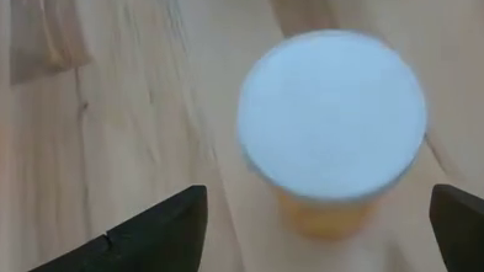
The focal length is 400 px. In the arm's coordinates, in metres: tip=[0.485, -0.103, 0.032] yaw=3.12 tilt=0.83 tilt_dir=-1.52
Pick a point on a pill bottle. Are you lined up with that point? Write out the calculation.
Pill bottle: pixel (330, 129)
Spot straight below the gripper: (321, 200)
Error right in the picture ≈ 0.002 m
Error up in the picture ≈ 0.010 m
Picture right, in the arm's axes = (cos(yaw), sin(yaw)) = (cos(3.12), sin(3.12)) = (-1.000, 0.022)
Picture up, in the arm's axes = (-sin(yaw), cos(yaw)) = (-0.022, -1.000)
Move = error right · picture right + error up · picture up = 0.002 · (-1.000, 0.022) + 0.010 · (-0.022, -1.000) = (-0.002, -0.010) m
Target = tip + move = (0.485, -0.103) + (-0.002, -0.010) = (0.483, -0.113) m
Distance to move = √((-0.002)² + (-0.010)²) = 0.010 m
Lined up (within 0.02 m)? 0.010 < 0.02, so yes
